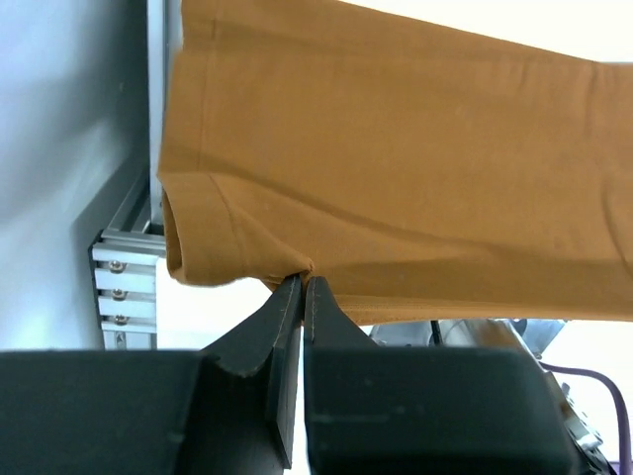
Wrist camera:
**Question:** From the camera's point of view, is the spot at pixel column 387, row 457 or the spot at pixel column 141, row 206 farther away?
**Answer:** The spot at pixel column 141, row 206, I'd say.

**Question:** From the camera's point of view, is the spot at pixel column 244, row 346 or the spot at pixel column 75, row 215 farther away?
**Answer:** The spot at pixel column 75, row 215, I'd say.

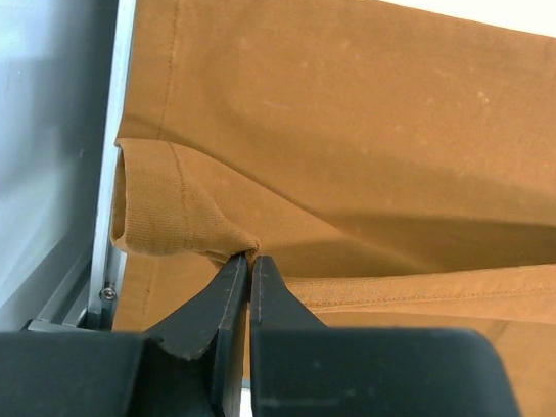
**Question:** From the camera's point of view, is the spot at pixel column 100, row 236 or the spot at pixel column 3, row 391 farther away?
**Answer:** The spot at pixel column 100, row 236, I'd say.

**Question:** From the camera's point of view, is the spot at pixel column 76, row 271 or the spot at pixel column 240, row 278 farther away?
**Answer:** The spot at pixel column 76, row 271, I'd say.

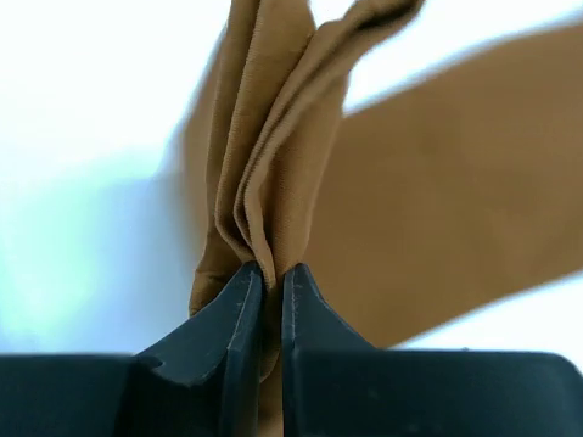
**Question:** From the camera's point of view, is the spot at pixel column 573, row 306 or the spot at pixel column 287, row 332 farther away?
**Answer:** The spot at pixel column 573, row 306, I'd say.

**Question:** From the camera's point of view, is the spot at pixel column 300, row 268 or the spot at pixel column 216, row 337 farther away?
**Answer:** The spot at pixel column 300, row 268, I'd say.

